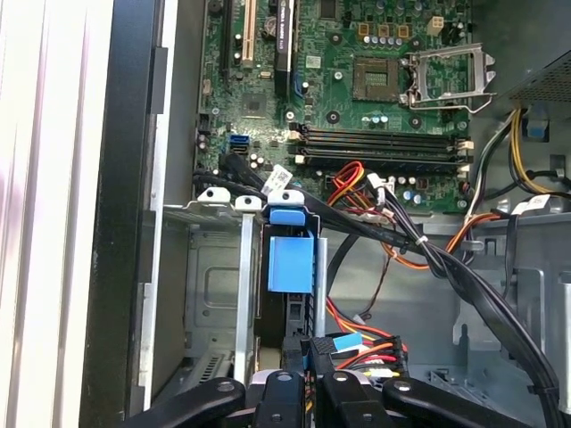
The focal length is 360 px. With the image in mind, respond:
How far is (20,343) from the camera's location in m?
0.31

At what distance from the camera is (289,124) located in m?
0.32

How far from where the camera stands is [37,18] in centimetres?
33.2

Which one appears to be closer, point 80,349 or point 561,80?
point 561,80

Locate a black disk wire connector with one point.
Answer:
[310,346]

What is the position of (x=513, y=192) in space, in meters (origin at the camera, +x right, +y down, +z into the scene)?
(0.213, -0.024, 0.324)

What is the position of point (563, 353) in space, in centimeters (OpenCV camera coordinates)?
(13.3, 6.5, 16.7)

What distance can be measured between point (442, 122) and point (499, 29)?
0.275ft

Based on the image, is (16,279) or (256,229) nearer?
(256,229)

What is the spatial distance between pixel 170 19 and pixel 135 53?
25 millimetres

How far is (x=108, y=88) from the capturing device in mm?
154

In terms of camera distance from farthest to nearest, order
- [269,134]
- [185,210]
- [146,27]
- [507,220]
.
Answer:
[269,134] > [507,220] > [185,210] > [146,27]

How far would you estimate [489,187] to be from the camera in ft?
1.07

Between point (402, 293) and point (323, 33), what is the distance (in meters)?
0.25

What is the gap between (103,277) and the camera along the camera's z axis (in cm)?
14.8

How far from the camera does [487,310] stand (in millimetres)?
208

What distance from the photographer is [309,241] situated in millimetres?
171

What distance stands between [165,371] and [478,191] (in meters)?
0.29
